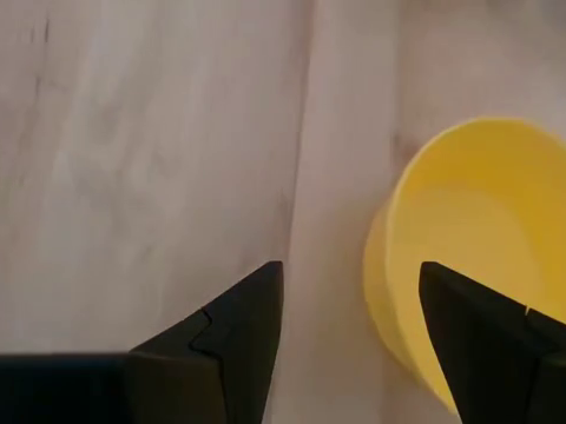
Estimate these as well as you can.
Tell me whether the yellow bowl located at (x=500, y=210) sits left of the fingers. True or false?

False.

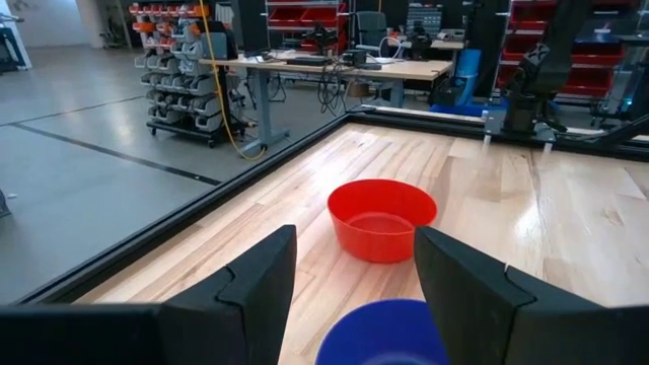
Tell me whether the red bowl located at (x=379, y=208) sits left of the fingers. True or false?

False.

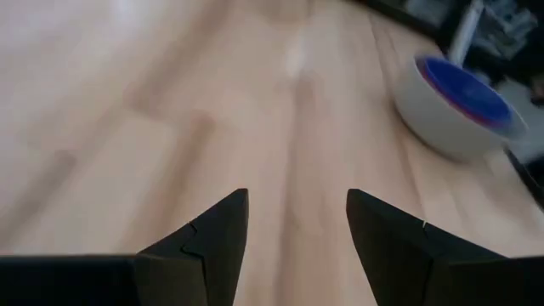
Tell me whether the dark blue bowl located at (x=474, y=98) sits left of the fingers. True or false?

False.

